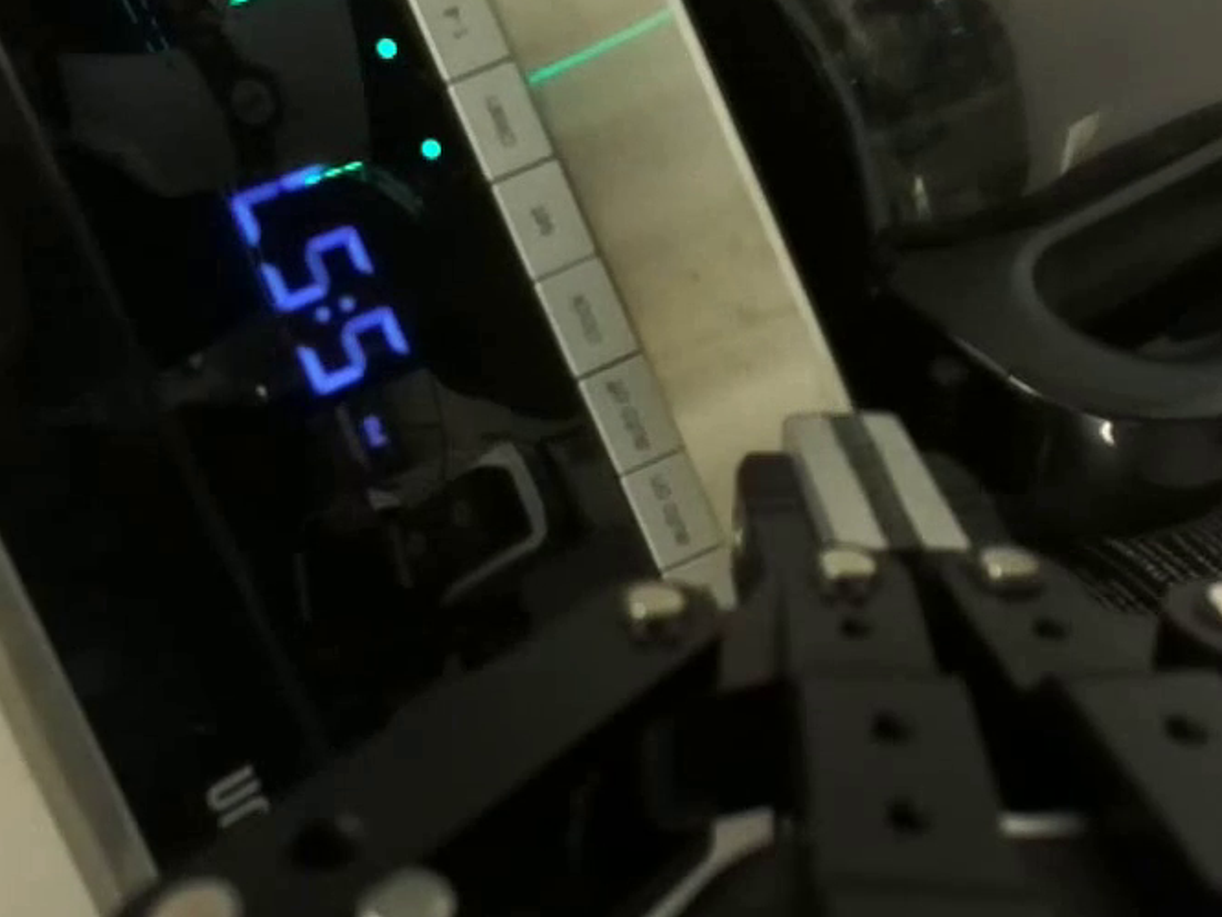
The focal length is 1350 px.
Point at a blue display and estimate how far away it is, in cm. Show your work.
Pixel: (333, 254)
Edge pixels: (267, 298), (373, 261)
Size in the image = sqrt((373 - 267)^2 + (298 - 261)^2) = 112 px
Actual size ≈ 1.6 cm
Distance = focal length * actual size / size in the image = 1350 * 1.6 / 112 = 19.3 cm
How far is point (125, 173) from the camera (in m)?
0.184
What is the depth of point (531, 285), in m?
0.205
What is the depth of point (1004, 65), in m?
0.272
